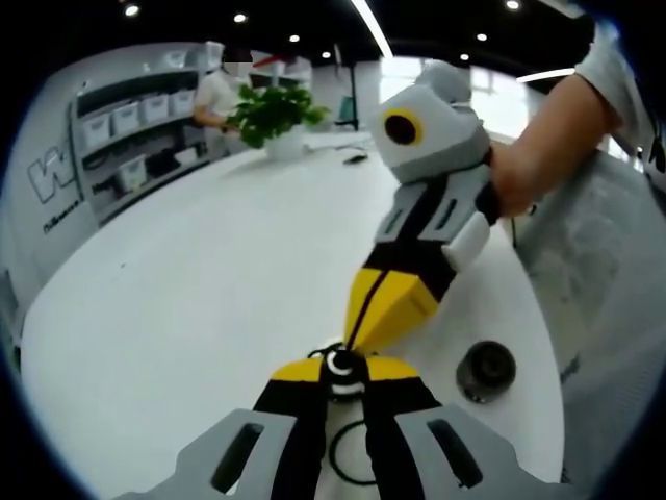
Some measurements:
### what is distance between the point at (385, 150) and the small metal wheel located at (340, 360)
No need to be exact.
Estimated: 14 centimeters.

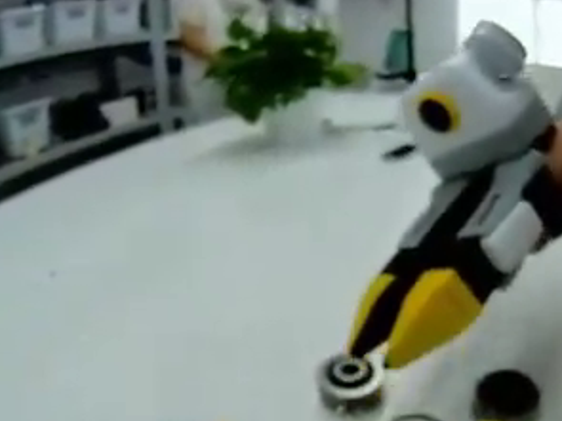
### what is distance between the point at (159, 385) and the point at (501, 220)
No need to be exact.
Estimated: 25 centimeters.

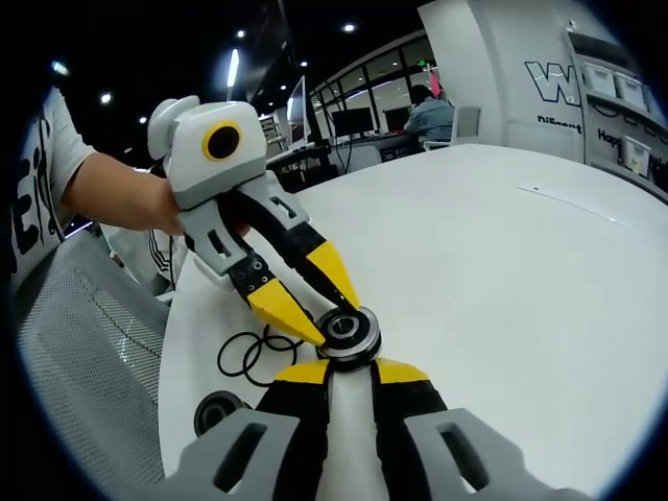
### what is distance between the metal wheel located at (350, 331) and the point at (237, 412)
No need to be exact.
Estimated: 8 centimeters.

